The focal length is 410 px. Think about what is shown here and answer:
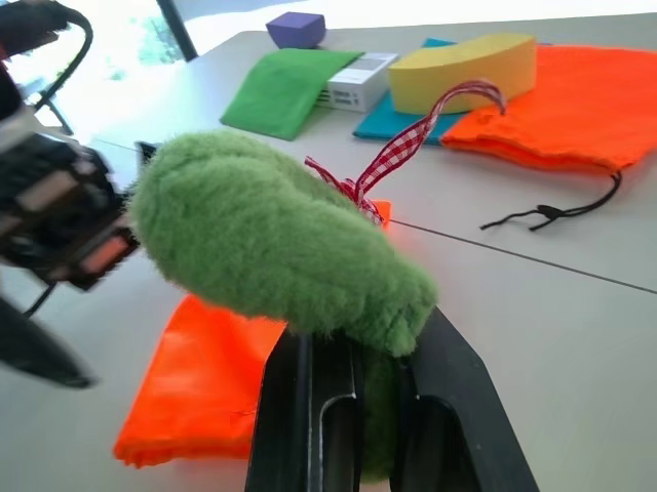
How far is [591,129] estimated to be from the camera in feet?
1.009

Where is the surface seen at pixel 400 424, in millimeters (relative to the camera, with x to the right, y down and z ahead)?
(12, 28, 63)

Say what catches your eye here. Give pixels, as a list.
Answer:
- red checked ribbon [411,142]

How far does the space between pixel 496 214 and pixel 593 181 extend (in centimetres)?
7.1

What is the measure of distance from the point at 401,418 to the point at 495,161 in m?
0.313

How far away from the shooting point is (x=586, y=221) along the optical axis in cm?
26.3

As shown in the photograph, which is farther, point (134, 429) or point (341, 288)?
point (134, 429)

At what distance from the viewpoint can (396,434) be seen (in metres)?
0.066

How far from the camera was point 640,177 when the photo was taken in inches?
10.84

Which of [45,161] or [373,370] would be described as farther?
[45,161]

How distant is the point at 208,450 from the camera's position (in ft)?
0.652

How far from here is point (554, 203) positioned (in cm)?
28.2

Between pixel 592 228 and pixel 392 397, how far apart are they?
253mm

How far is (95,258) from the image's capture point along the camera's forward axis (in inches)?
7.21

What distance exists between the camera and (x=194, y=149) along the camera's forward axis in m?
0.062

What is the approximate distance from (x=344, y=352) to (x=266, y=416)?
0.015 m

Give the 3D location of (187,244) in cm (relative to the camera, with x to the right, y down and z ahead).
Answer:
(-1.9, 0.0, 5.7)

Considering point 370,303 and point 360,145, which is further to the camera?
point 360,145
